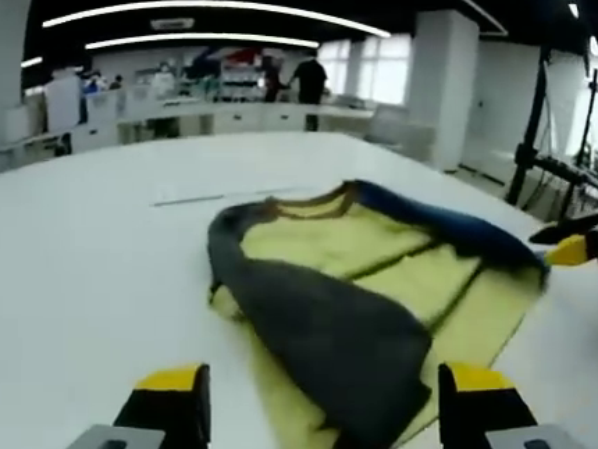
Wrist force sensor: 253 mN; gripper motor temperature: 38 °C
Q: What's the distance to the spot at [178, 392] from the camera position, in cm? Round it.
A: About 8cm.
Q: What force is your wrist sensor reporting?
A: 253 mN
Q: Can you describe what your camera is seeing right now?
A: A yellow-green garment with dark sleeves and a brown neckline is lying on a big white table in front of me. Black and yellow gripper fingers show at the bottom of the view. Behind the table is a bright room with a few people, counters, windows and long strip lights on a dark ceiling.
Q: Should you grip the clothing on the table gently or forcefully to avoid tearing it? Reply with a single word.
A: Gently
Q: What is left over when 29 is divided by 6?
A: A remainder of 5
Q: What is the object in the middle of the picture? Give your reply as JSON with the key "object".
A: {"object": "shirt"}
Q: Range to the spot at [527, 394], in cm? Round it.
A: 15cm from the camera.
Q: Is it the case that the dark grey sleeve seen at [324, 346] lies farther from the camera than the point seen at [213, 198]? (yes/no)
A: no
